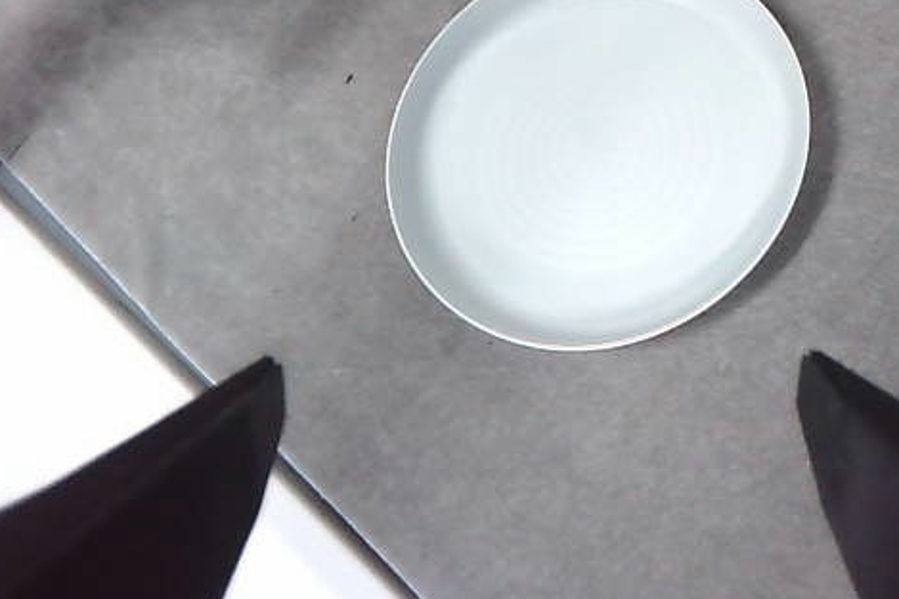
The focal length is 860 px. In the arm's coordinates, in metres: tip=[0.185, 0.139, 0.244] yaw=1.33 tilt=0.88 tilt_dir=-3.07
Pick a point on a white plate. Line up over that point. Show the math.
White plate: pixel (595, 157)
Going straight down, the gripper lands at: (751, 516)
Offset right in the image ≈ -0.050 m
Offset up in the image ≈ 0.146 m
Image right, in the arm's axes = (cos(yaw), sin(yaw)) = (cos(1.33), sin(1.33)) = (0.238, 0.971)
Image up, in the arm's axes = (-sin(yaw), cos(yaw)) = (-0.971, 0.238)
Move = offset right × image right + offset up × image up = -0.050 × (0.238, 0.971) + 0.146 × (-0.971, 0.238) = (-0.154, -0.014) m
Goal = tip + move = (0.185, 0.139) + (-0.154, -0.014) = (0.031, 0.125) m
Distance to move = √((-0.154)² + (-0.014)²) = 0.155 m
Lined up to begin with (within 0.02 m)? 0.155 ≥ 0.02, so no
